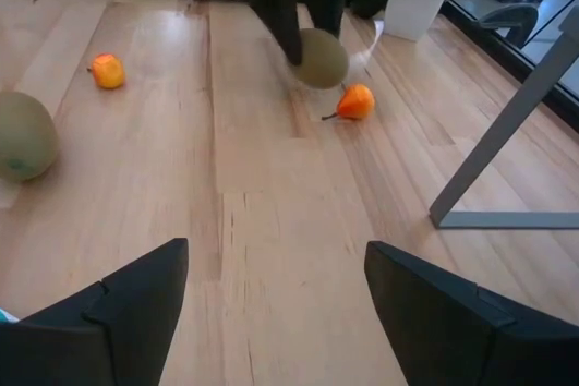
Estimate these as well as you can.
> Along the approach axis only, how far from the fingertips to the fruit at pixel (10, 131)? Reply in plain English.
The forward offset of the fruit at pixel (10, 131) from the gripper's fingertips along the gripper's pointing direction is 0.130 m.
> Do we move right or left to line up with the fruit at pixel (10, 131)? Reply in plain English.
To center on the fruit at pixel (10, 131), the arm must translate left.
